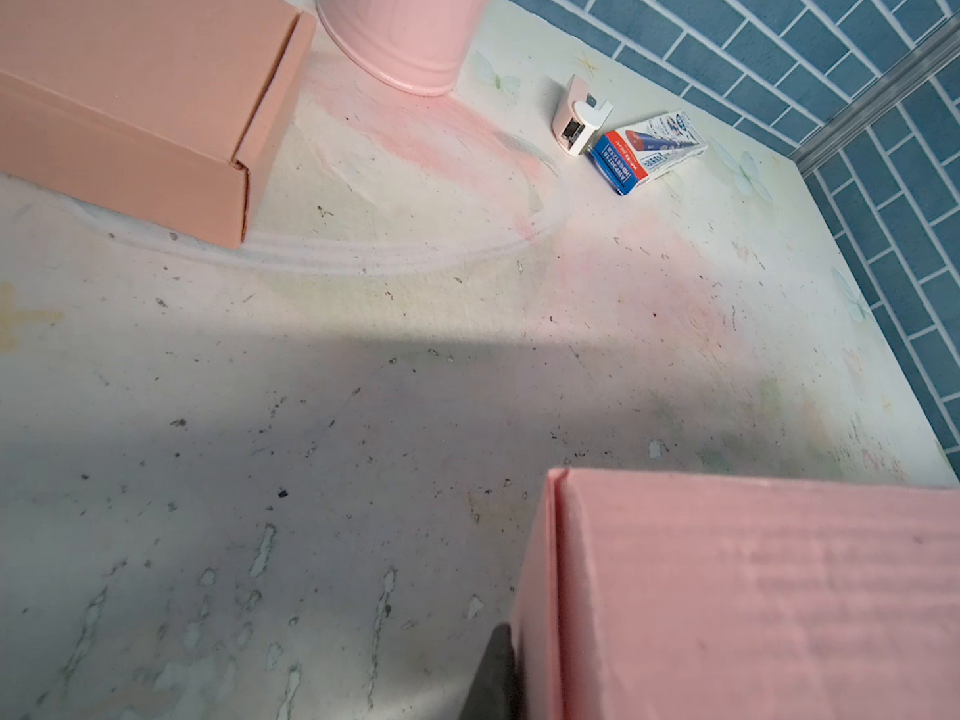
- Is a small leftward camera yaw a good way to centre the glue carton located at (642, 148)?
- No.
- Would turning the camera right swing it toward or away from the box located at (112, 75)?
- Away from.
